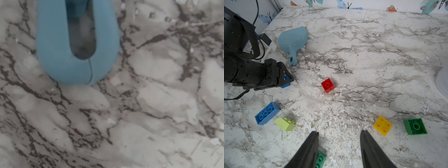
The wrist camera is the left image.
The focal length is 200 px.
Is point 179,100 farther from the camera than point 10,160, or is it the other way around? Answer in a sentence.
Looking at point 179,100 and point 10,160, the one further back is point 179,100.
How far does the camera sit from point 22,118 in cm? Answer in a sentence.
The depth of point 22,118 is 8.7 cm.
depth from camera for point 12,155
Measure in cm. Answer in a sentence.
The distance from the camera to point 12,155 is 8.5 cm.
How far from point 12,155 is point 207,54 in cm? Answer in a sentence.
The direct distance between point 207,54 and point 12,155 works out to 10.7 cm.
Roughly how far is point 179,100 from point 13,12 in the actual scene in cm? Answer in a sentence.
The actual distance between point 179,100 and point 13,12 is close to 8.9 cm.
